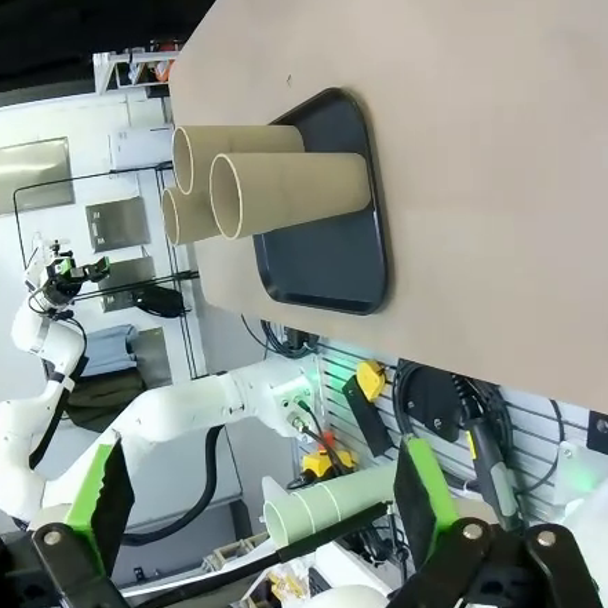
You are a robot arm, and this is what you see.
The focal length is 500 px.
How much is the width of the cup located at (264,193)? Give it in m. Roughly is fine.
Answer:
0.07
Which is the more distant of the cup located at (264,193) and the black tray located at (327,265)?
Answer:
black tray
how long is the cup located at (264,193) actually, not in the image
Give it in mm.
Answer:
171
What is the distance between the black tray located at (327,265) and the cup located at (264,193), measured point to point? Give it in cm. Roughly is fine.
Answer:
21
